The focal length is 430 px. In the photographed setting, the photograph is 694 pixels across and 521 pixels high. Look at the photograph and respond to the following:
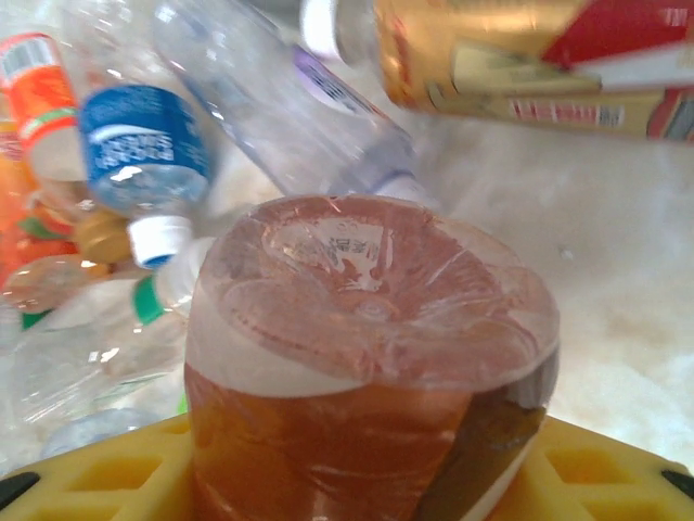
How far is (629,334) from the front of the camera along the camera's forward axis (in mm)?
156

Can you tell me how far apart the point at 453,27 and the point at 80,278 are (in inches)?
10.44

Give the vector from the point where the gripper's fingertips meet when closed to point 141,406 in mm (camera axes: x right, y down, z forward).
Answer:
(-136, 58, 185)

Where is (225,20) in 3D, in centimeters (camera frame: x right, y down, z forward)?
(-6.3, -12.6, 21.7)

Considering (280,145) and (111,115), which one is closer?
(280,145)

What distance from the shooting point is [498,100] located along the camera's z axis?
14.3 centimetres

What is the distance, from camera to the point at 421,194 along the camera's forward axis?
16.1 centimetres

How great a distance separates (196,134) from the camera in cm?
23.6

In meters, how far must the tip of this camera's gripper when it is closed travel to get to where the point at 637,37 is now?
0.119

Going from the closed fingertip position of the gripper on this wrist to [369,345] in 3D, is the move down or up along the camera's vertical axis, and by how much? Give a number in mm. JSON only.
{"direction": "up", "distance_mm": 26}

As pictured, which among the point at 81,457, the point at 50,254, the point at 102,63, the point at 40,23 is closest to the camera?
the point at 81,457

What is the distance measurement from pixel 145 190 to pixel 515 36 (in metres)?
0.186

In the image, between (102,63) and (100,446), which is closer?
(100,446)

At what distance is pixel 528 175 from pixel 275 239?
0.142 meters

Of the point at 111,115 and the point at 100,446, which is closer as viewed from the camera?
the point at 100,446

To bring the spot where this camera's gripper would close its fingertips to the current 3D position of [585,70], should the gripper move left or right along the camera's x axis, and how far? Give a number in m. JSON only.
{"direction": "right", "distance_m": 0.066}

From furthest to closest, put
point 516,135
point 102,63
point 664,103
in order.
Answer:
point 102,63
point 516,135
point 664,103

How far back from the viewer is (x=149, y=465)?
2.73 inches

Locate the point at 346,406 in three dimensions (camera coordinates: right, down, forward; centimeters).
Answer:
(0.0, 1.5, 4.4)

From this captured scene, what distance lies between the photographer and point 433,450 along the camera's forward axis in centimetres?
4.7

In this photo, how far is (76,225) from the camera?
0.262 m

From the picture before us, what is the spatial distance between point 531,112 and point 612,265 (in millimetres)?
66

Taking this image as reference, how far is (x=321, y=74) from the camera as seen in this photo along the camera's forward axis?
0.178m

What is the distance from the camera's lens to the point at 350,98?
0.169 m

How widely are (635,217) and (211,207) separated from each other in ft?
0.710

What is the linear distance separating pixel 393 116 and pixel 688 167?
0.392ft

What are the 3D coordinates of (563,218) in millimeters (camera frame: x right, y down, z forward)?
(86, -18, 168)
